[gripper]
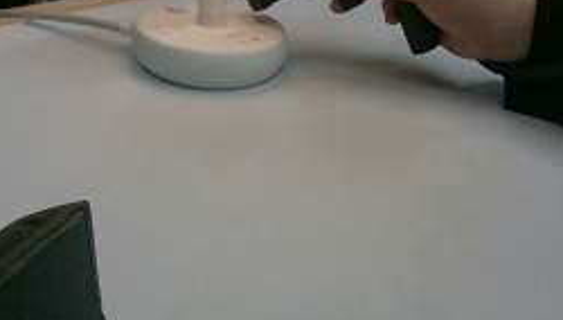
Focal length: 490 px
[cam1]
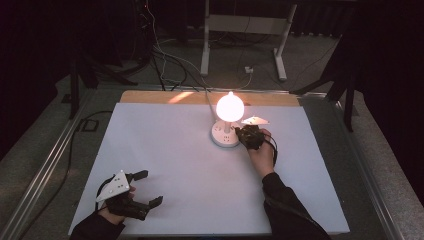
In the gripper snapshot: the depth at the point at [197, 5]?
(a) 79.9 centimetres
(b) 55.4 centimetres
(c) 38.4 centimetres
c

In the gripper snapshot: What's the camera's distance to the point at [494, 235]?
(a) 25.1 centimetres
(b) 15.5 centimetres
a

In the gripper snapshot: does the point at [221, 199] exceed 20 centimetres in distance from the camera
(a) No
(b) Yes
b

